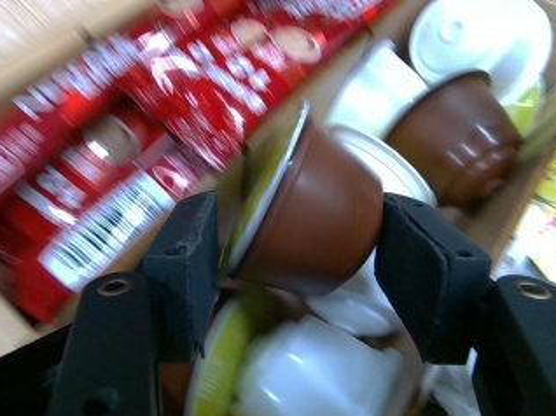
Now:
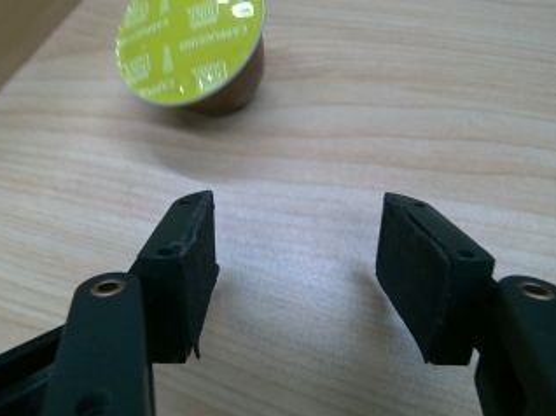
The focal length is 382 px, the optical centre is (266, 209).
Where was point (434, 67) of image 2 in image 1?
out of view
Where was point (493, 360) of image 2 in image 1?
on the gripper
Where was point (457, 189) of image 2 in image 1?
out of view
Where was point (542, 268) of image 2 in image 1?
out of view
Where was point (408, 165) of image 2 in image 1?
out of view
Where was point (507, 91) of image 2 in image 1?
out of view
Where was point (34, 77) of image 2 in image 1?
out of view
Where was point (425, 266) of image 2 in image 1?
on the gripper
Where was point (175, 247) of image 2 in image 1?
on the gripper
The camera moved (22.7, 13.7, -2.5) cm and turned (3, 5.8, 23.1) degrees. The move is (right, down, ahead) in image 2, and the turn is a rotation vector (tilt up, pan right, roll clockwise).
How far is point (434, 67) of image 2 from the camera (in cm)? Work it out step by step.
Same point in image 1: out of view, so can't triangulate
Estimated depth ~ 15.8 cm
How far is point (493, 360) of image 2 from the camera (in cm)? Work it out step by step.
Same point in image 1: it moves with the camera, so can't triangulate
Estimated depth ~ 6.5 cm
